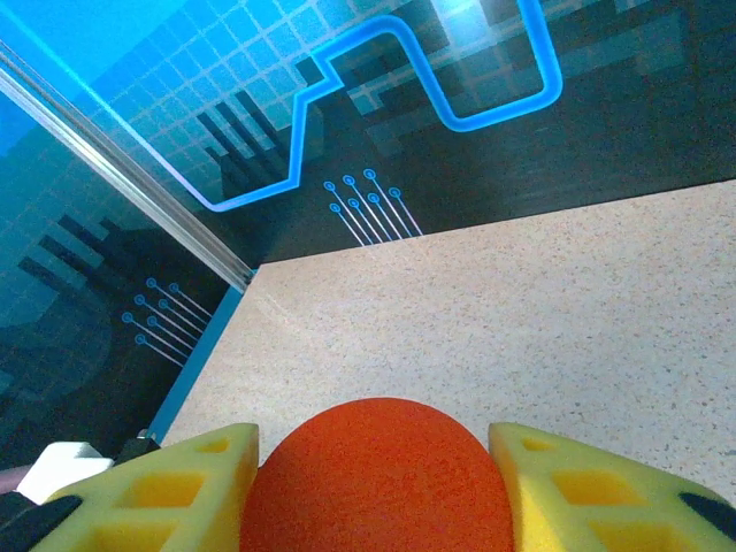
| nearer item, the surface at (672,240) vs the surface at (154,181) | The surface at (672,240) |
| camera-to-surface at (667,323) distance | 15.7 in |
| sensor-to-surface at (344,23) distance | 18.1 in |
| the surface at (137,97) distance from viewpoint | 25.2 in |
